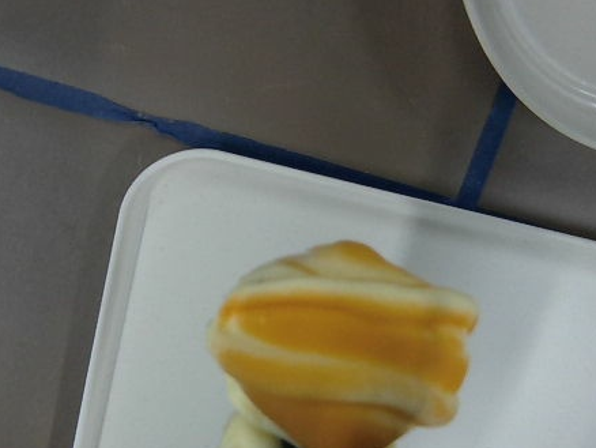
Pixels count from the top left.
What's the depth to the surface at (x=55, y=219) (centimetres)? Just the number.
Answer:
26
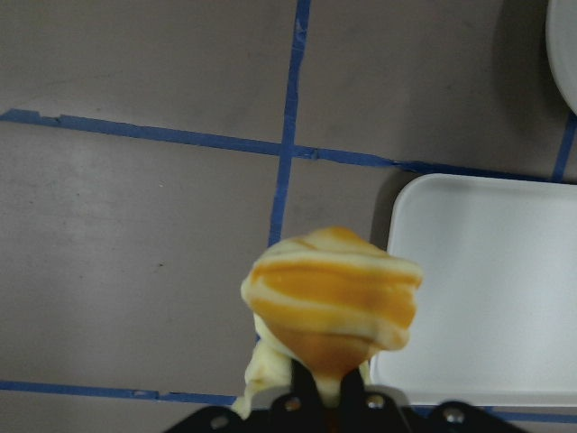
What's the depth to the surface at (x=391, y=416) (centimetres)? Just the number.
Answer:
11
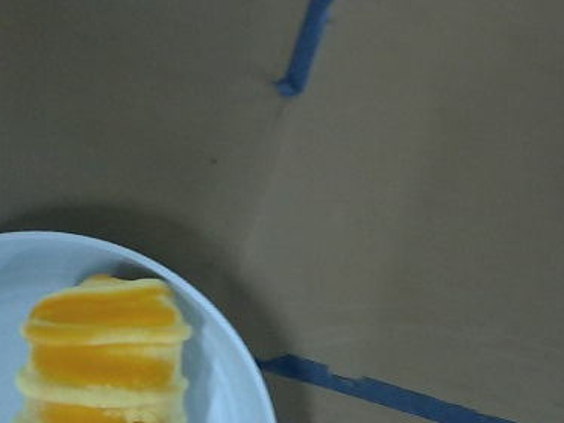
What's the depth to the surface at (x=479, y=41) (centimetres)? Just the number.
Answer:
30
